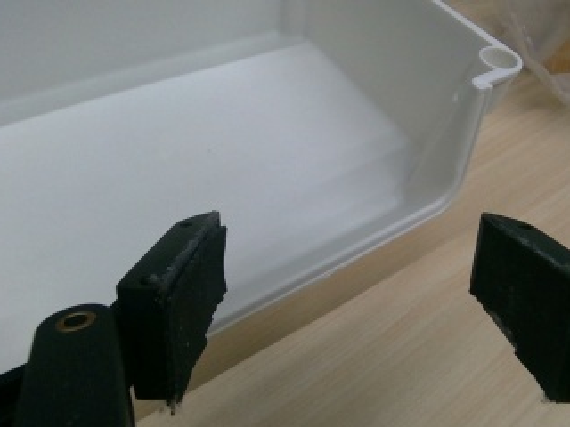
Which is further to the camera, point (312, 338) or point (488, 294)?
point (312, 338)

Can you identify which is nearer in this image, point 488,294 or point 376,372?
point 488,294

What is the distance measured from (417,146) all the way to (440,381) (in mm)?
140

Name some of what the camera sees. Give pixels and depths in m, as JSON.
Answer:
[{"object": "white bin", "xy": [483, 72], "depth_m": 0.173}]

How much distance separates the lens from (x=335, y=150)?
0.788 ft

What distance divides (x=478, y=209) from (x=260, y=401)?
157mm

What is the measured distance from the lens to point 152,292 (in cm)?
6.8

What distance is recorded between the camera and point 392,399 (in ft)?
0.53

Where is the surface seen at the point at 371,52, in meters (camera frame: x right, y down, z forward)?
(0.057, -0.106, 0.251)

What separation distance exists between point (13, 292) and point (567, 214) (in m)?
0.29

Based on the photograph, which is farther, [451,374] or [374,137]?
[374,137]

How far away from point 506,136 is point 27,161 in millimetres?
298

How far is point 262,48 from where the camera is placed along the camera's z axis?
0.30 metres

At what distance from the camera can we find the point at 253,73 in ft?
0.92

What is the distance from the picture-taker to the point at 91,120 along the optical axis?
250 mm

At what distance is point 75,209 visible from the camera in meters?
0.21

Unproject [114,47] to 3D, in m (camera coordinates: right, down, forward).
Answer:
(-0.106, -0.105, 0.251)

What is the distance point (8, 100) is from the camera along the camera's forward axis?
0.24 m
